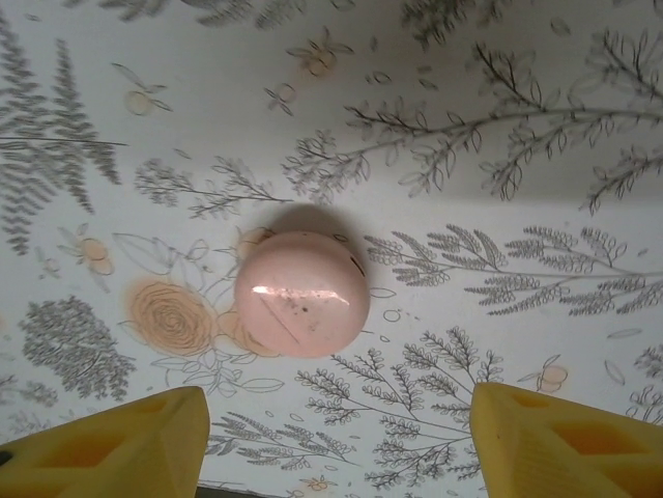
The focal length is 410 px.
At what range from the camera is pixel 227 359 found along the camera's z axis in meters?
0.182

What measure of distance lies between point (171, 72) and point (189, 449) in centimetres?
11.3

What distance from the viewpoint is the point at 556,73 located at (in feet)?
0.379

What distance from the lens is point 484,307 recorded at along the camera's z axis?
5.97 inches

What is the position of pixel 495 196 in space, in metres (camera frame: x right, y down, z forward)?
(0.053, -0.017, 0.133)

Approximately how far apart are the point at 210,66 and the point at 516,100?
0.096 metres

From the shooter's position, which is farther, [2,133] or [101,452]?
[2,133]

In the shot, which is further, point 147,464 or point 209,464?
point 209,464

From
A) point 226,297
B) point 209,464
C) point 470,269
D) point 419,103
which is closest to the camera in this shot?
point 419,103

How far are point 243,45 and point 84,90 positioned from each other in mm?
61

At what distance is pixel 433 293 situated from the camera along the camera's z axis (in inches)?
6.00

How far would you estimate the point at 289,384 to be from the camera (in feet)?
0.602

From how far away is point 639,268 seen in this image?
5.37 inches

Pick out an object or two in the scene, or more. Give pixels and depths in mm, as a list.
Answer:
- charging case (300, 294): 137 mm

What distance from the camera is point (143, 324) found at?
18.1 cm

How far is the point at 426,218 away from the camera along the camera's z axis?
0.460 feet

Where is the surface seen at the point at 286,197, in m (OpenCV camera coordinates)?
(-0.017, -0.018, 0.145)

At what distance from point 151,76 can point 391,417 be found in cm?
16.7
